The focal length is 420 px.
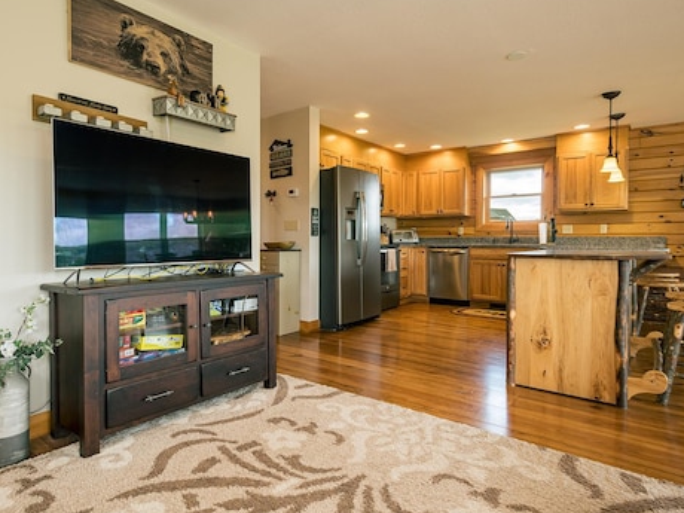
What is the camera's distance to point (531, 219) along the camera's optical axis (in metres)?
6.81

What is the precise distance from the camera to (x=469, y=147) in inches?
278

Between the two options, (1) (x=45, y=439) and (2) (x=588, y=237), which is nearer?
(1) (x=45, y=439)

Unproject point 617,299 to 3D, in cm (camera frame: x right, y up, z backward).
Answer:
(169, -26, -277)

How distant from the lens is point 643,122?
222 inches

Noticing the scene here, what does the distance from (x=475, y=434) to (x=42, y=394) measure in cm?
229

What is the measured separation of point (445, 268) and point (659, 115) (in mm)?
3253

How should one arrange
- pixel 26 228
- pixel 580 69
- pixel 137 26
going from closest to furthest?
pixel 26 228
pixel 137 26
pixel 580 69

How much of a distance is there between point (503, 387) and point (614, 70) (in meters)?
2.96

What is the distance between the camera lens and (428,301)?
7.05 metres

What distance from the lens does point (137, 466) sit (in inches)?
72.4

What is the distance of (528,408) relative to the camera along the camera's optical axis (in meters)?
2.71

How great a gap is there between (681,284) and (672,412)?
188 centimetres

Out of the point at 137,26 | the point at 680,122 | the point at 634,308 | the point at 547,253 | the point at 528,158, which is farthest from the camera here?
the point at 528,158

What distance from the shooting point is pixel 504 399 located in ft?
9.29

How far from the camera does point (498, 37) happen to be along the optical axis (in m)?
3.14

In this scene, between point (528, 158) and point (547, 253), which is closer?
point (547, 253)

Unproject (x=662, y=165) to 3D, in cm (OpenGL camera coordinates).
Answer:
(416, 121, -582)

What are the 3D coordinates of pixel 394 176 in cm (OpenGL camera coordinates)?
(87, 138, -715)

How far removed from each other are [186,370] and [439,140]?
5397 mm

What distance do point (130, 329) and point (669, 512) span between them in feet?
7.86

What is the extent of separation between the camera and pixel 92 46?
225 cm

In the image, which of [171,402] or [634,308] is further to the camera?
[634,308]
